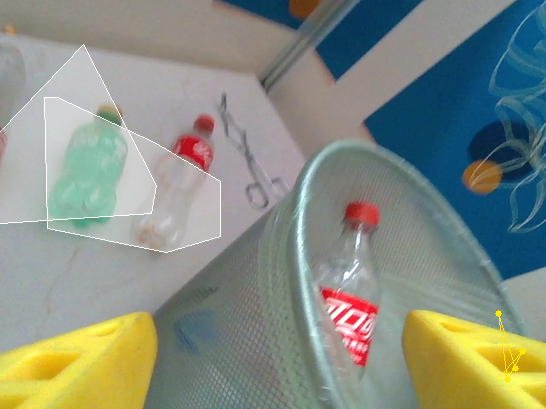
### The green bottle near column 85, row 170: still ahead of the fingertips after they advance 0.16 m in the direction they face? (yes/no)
yes

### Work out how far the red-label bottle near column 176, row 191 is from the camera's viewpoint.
about 0.409 m

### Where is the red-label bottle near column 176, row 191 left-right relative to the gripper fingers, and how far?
0.122 m left

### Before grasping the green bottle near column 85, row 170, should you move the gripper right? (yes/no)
no

